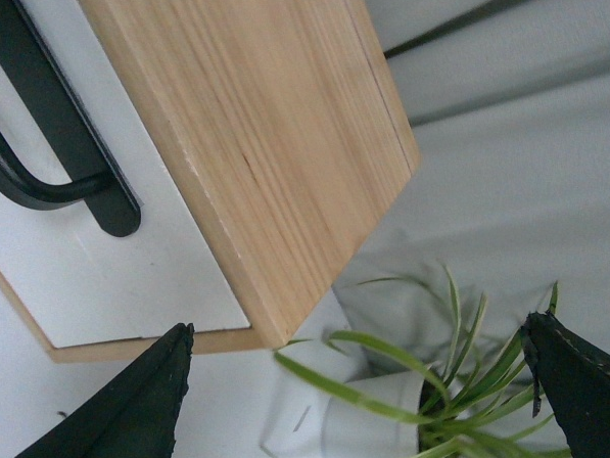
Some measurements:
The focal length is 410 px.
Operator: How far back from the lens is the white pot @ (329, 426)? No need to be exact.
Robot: 476 mm
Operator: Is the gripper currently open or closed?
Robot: The gripper is open, as its two black fingers are spread well apart.
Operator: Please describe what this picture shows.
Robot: The picture shows a wooden cabinet with a white front and a black handle, beside a green plant in a white pot, with grey-white fabric in the background and two black gripper fingers at the lower edges.
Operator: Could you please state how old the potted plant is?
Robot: The age of the plant cannot be determined from the photo.
